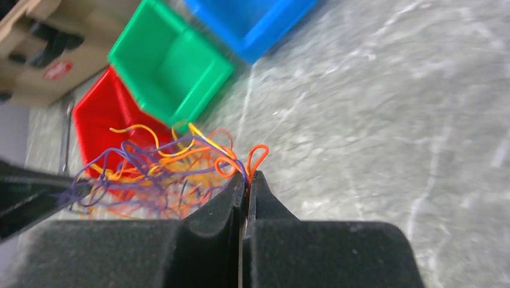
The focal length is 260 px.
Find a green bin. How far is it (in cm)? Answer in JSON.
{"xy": [172, 69], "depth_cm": 44.8}
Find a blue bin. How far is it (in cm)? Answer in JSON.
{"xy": [248, 16], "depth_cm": 38.3}
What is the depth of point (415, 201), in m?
0.251
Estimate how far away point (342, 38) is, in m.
0.313
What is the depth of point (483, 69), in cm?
24.2
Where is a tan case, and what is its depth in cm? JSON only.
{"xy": [94, 19], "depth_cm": 40.7}
